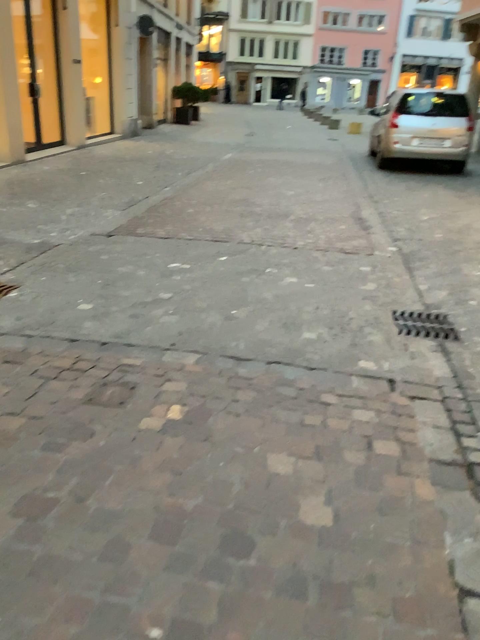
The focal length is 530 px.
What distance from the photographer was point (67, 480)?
1.86m

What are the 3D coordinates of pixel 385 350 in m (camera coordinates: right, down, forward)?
(0.84, 0.21, 3.02)

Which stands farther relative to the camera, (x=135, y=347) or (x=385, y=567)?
(x=135, y=347)

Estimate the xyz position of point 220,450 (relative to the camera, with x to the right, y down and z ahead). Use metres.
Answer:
(-0.07, 0.54, 2.07)

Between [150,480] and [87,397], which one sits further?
[87,397]

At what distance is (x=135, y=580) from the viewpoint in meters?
1.50

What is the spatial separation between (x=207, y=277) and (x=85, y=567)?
2711 mm

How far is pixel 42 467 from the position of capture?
1920mm

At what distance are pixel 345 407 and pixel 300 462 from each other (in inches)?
19.3

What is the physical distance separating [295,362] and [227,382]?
431 mm

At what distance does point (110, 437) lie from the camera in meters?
2.11

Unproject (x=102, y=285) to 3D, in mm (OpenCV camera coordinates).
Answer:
(-990, -203, 3828)

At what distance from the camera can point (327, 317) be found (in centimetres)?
341

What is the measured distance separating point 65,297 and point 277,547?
2.48 meters

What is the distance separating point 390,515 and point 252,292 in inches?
85.5

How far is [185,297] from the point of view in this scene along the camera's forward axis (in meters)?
3.62

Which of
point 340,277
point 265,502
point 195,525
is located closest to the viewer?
point 195,525

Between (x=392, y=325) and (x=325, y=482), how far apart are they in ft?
5.53

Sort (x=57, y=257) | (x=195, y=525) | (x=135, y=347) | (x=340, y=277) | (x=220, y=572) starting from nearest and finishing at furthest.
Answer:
(x=220, y=572), (x=195, y=525), (x=135, y=347), (x=340, y=277), (x=57, y=257)

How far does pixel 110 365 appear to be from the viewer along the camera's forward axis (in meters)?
2.67

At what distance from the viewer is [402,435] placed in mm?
2246

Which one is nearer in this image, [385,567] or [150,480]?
[385,567]

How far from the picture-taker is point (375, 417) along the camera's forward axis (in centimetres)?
236
